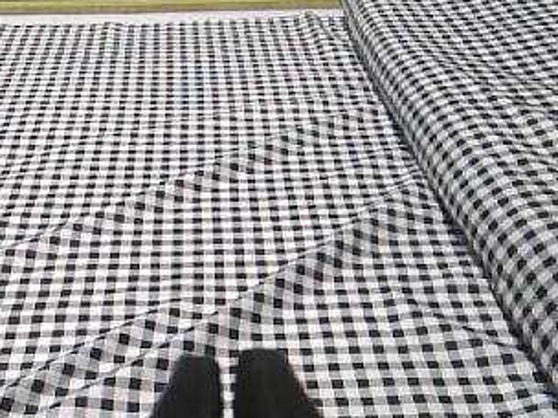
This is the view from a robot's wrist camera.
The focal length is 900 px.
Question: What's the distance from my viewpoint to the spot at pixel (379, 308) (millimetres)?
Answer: ~818 mm

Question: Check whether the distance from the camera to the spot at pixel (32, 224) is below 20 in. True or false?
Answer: false

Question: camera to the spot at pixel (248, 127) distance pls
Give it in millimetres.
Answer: ~1112 mm

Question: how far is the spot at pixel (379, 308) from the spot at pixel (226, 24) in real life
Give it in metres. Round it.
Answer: ~0.73 m

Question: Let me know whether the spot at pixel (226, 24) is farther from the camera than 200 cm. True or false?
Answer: false

